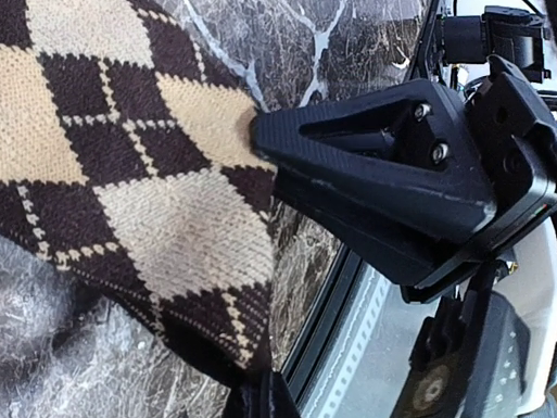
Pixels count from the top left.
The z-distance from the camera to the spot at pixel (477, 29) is 0.37 m.
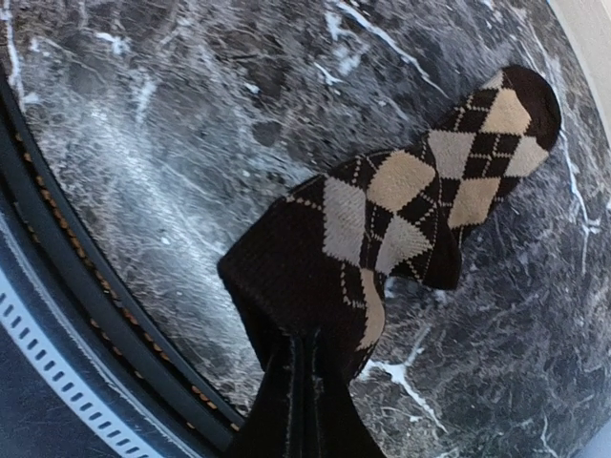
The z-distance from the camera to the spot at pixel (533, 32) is 0.18 m.
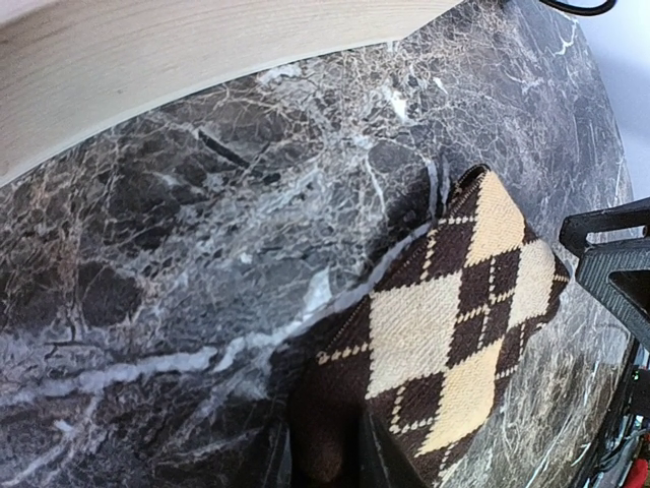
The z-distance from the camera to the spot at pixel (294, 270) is 0.10 m.
